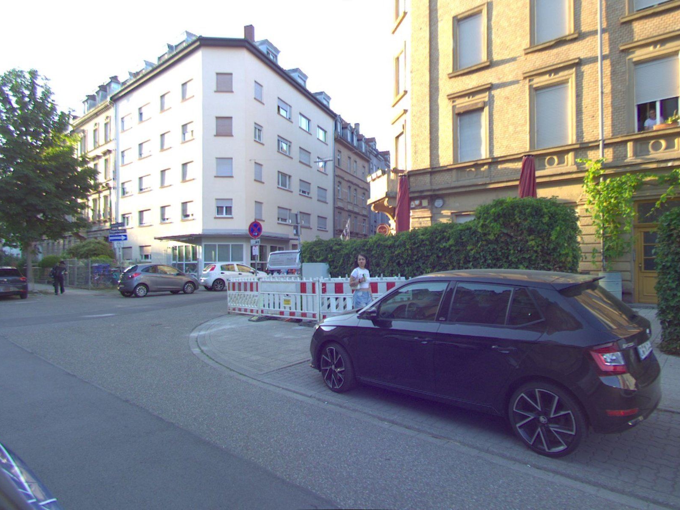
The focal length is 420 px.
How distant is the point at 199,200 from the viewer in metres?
29.6

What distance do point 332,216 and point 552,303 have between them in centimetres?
4084

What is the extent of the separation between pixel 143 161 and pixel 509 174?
3081cm

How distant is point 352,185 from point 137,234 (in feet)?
77.7

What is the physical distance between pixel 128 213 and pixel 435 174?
30.4 meters

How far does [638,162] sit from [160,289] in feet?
62.5

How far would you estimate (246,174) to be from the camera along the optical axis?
1168 inches

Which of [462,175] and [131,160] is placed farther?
[131,160]

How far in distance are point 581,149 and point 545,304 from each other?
1227cm

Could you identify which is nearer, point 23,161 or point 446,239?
point 446,239

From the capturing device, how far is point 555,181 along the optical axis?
14.0m

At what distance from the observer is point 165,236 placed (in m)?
33.0

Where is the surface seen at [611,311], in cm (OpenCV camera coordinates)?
(216, 44, 333)

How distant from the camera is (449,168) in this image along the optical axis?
16582 mm

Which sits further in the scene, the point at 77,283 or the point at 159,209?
the point at 159,209

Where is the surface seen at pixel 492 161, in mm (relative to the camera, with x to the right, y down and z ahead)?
(5575, -3328, 15347)

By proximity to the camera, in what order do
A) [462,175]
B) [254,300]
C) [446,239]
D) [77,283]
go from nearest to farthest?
[446,239] < [254,300] < [462,175] < [77,283]

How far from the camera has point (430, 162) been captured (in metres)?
17.2

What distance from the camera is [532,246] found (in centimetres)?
774

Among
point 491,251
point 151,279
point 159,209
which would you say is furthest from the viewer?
point 159,209

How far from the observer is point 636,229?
41.6 feet

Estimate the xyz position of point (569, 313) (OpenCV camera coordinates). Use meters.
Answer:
(1.88, 0.47, 3.43)

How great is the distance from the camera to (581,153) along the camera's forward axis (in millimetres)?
13460
